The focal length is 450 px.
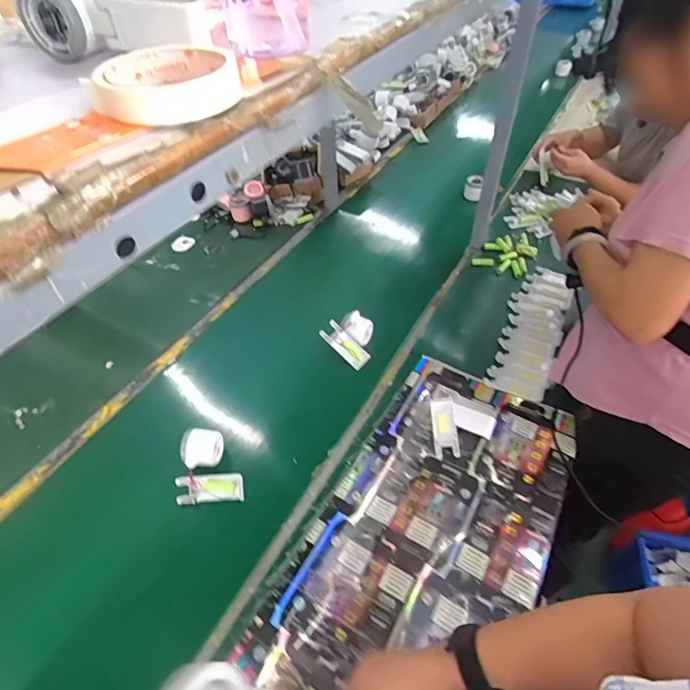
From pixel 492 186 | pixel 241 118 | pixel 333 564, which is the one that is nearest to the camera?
pixel 241 118

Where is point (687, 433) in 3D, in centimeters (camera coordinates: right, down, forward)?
(48.1, 12.4, 63.3)

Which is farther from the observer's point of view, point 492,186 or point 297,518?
point 492,186

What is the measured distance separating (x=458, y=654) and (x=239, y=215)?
109.8 centimetres

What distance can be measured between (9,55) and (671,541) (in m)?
1.575

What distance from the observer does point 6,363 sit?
3.001ft

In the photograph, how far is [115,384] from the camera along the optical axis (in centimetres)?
89.0

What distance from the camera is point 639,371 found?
0.636 m

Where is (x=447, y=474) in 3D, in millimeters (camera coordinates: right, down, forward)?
(167, 211, 730)

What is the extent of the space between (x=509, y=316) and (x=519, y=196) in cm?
44.2

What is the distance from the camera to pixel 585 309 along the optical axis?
0.723 m

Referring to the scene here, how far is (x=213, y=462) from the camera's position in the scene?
74.6cm

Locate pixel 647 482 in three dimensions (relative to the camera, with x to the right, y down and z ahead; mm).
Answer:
(492, 224, 733)

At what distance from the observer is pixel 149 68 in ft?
1.081

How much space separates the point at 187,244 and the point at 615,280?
96.3 centimetres

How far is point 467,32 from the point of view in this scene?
1.919 m

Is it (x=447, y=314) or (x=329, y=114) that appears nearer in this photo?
(x=329, y=114)

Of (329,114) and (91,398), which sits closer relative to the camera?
(329,114)

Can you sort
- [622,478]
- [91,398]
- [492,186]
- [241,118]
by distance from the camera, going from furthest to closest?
[492,186] → [91,398] → [622,478] → [241,118]

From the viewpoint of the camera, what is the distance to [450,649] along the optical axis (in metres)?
0.402

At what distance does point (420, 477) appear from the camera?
2.392 ft

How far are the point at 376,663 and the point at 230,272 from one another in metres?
0.886

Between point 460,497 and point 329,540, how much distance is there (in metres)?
0.213
